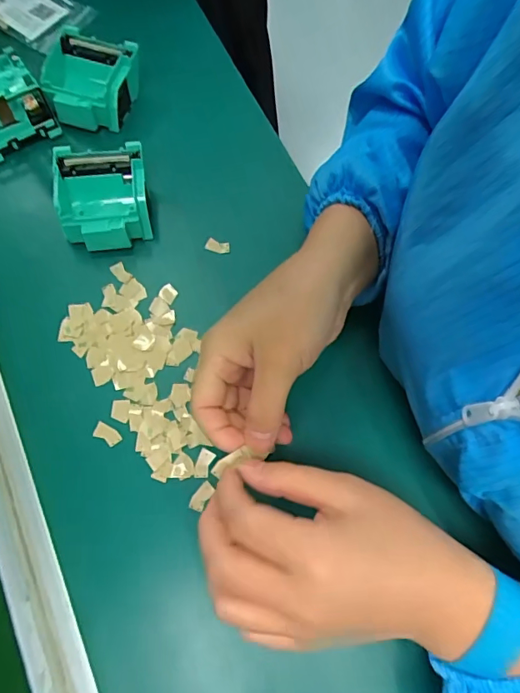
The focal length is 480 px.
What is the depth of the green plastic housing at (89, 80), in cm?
42.7
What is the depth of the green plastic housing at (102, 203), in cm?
39.5
